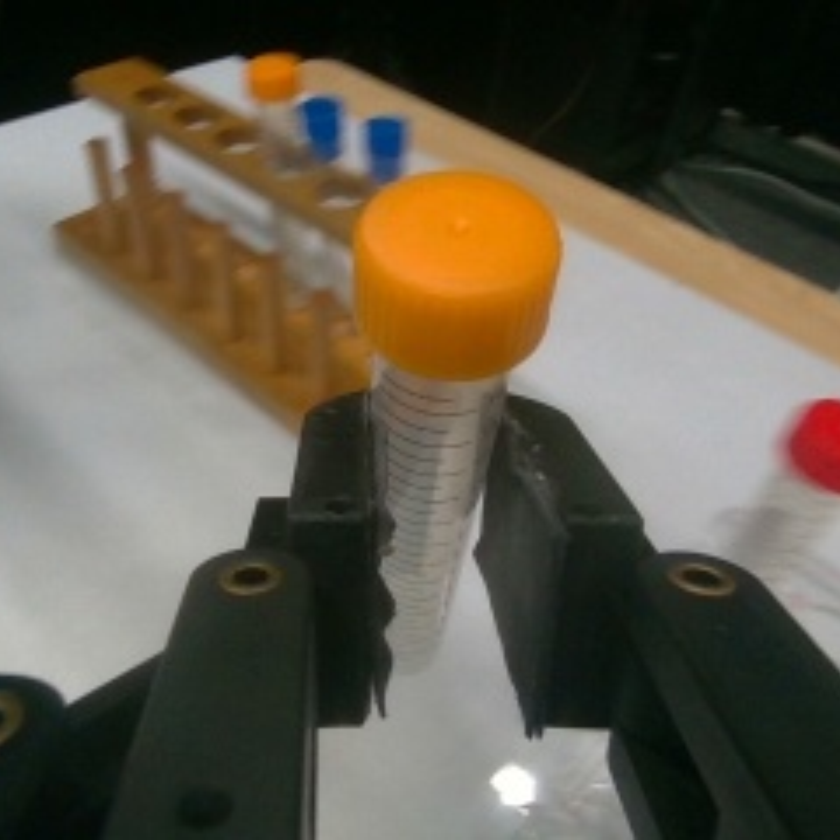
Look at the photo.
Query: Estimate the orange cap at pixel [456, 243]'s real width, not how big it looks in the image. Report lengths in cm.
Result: ~1.7cm
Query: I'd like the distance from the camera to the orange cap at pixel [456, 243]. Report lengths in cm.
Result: ~6.3cm
